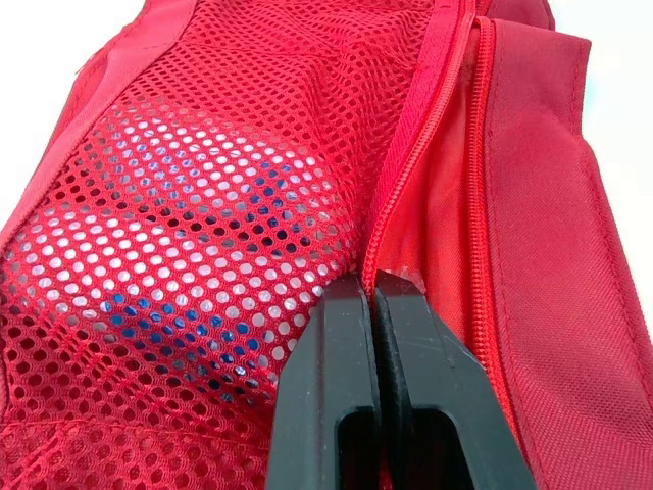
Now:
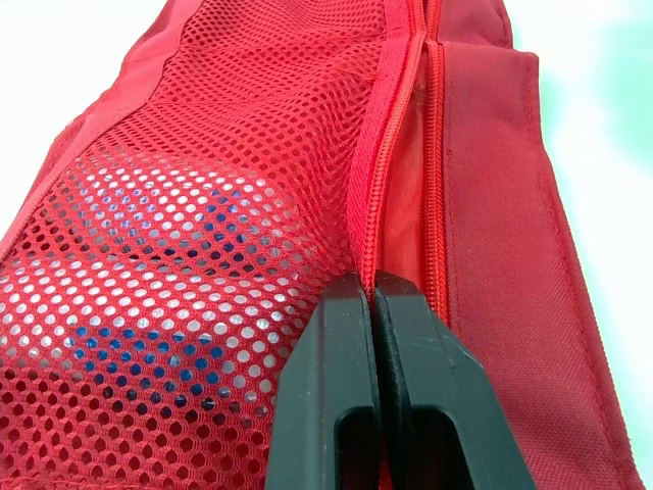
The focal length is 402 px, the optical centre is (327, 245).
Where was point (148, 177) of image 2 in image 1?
[193, 139]
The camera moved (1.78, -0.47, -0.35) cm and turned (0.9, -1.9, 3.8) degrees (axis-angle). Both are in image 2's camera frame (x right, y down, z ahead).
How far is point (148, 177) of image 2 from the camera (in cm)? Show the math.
Match in image 1: (193, 139)
Lens distortion: small
Without the rotation = (193, 139) rotated by (-0.9, 1.9, -3.8) degrees = (202, 155)
Shift in x = 202 - 148 = 54 px
Pixels from centre = 202 - 327 = -125 px
Depth = (focal length · move right - pixels from centre · move ahead) / shift = (402 · 1.78 - (-125) · (-0.35)) / 54 = (715.56 - 43.75) / 54 = 671.81 / 54 = 12.4 cm
